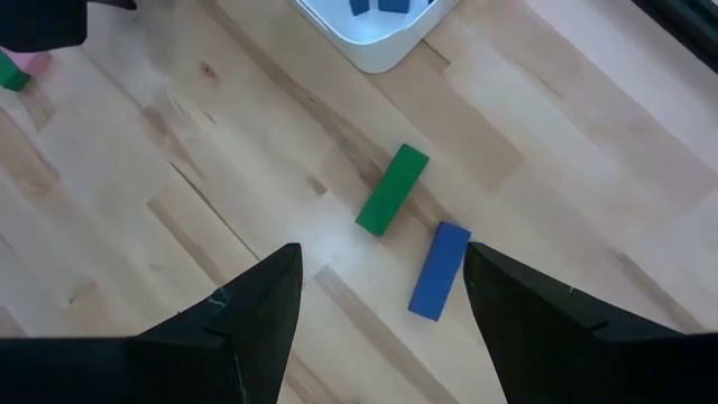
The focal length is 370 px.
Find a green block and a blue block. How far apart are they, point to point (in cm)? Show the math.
Green block: at (379, 209), depth ≈ 28.9 cm
Blue block: at (447, 251), depth ≈ 28.1 cm
Difference in the image plane ≈ 6.1 cm
Depth difference = 28.9 − 28.1 = 0.8 cm
Distance = √(difference in the image plane² + depth difference²) = √(6.1² + 0.8²) = 6.2 cm
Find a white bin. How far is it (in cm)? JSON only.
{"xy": [397, 31], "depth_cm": 23.1}
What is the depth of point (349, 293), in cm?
30.5
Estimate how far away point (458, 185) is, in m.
0.294
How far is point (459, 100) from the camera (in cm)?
29.5
